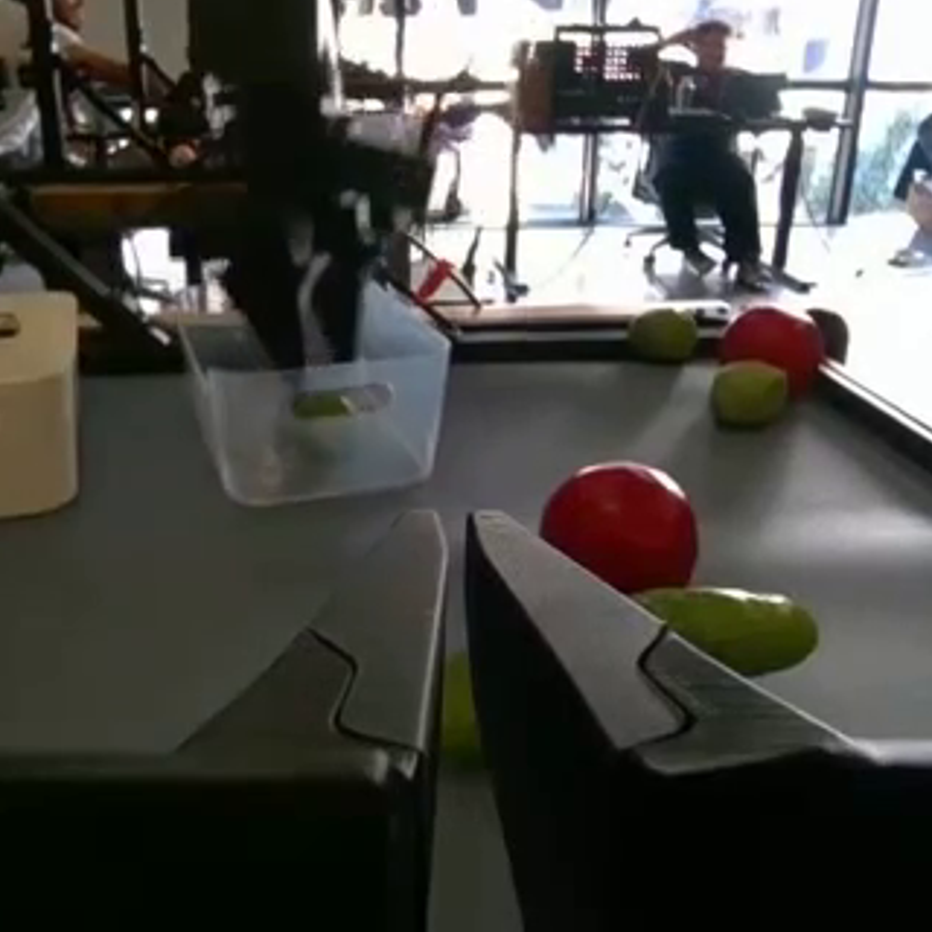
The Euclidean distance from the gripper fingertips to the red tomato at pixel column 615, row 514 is 31.7 cm.
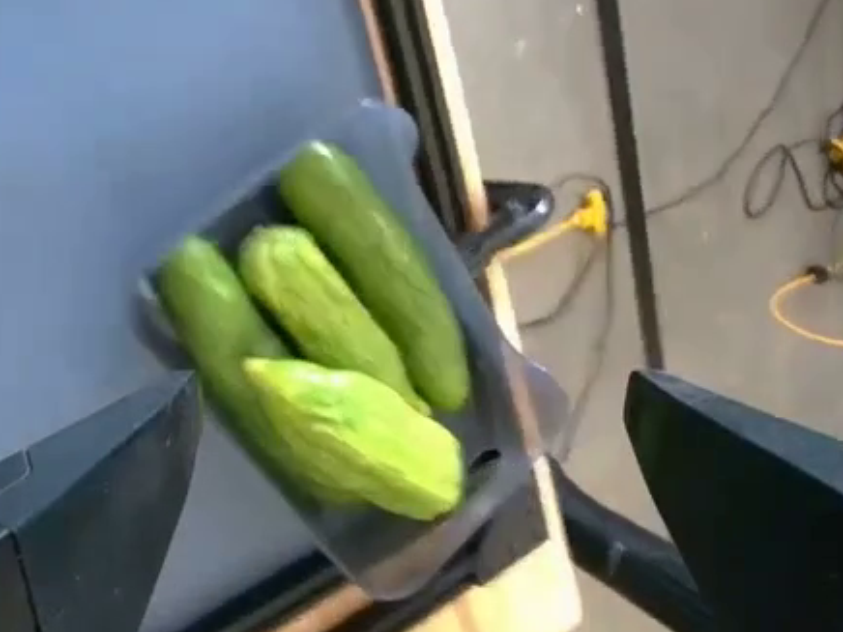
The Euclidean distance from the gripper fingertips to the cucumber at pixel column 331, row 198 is 17.7 cm.
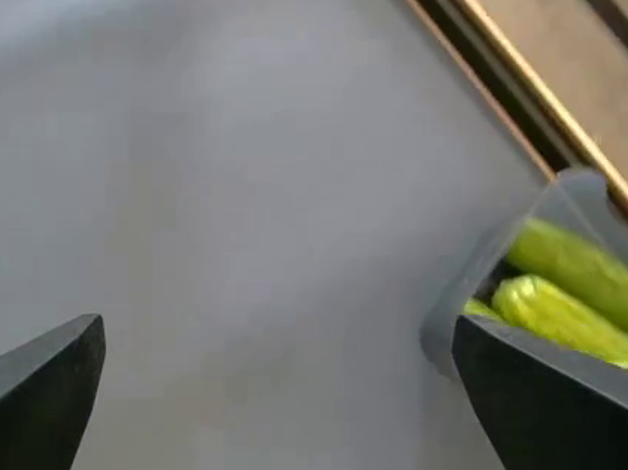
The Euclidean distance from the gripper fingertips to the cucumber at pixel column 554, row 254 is 26.1 cm.
